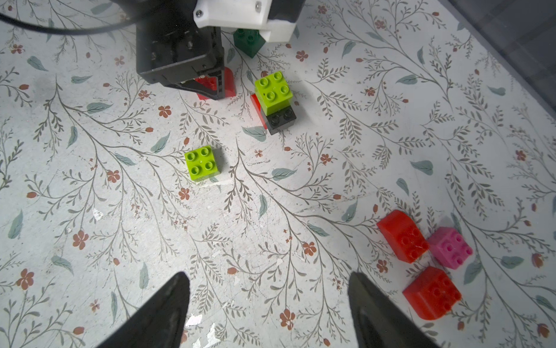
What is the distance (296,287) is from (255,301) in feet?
0.162

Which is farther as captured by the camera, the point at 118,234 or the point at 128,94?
the point at 128,94

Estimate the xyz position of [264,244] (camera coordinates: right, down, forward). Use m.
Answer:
(-0.017, 0.078, 0.243)

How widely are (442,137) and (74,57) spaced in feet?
1.673

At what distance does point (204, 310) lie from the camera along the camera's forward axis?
0.226 metres

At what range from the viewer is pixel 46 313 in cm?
21.0

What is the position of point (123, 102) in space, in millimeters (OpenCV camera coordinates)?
(-201, -86, 252)

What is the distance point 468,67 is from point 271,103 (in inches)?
12.60

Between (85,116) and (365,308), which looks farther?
(85,116)

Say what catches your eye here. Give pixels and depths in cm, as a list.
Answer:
- loose lime brick (202, 163): 23.1 cm
- floral mat (86, 195): 23.1 cm

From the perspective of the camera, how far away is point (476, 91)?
0.303 meters

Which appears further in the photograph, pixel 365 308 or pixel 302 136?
pixel 302 136

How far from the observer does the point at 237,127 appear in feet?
0.860

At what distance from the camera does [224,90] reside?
0.248 metres

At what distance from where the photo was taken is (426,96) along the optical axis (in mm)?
295

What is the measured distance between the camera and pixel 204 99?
26.3 cm

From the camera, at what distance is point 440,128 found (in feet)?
0.947

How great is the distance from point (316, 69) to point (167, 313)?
29.8cm
